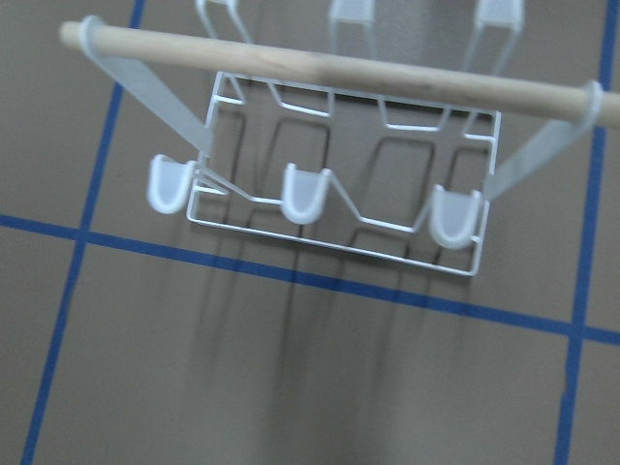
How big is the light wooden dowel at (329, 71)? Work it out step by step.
True size ≈ 21.1 cm
Edges: (95, 40), (585, 105)
Apparent size = √((585 - 95)² + (105 - 40)²) = 494 px
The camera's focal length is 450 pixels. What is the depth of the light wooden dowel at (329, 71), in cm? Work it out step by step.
Depth = focal length · true size / apparent size = 450 · 21.1 / 494 = 19.2 cm
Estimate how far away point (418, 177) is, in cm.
35.9
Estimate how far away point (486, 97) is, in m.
0.184
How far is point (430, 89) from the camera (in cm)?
18.7
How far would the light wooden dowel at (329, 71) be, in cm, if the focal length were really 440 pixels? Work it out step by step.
Depth = focal length · true size / apparent size = 440 · 21.1 / 494 = 18.8 cm
